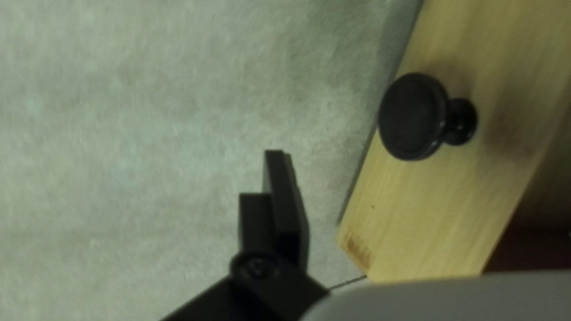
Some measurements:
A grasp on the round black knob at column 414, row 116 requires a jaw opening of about 3.0 centimeters.
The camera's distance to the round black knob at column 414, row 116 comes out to 18.3 centimeters.
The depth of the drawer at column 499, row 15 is 18.0 centimeters.
